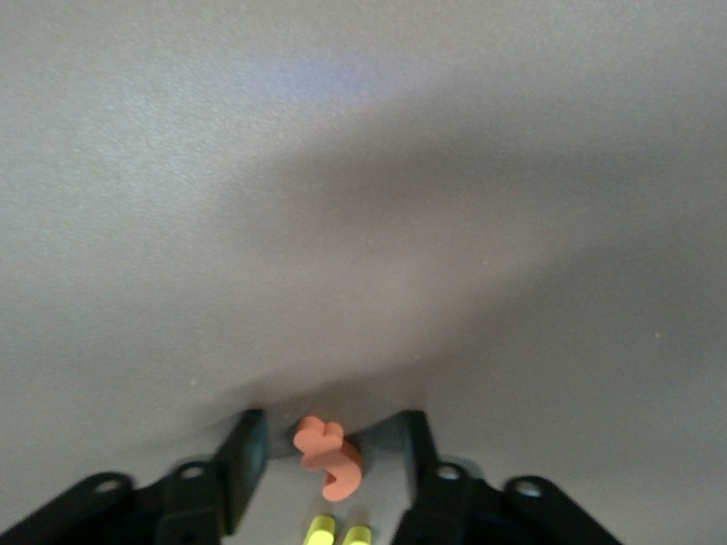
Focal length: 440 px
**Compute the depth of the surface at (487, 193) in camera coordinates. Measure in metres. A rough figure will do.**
0.13 m

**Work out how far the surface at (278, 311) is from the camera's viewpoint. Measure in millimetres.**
144 mm

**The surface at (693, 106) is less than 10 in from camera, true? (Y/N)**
Y

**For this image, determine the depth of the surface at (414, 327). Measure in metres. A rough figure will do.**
0.15 m

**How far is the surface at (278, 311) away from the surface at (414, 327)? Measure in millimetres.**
45 mm

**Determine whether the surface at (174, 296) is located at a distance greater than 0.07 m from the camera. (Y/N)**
Y

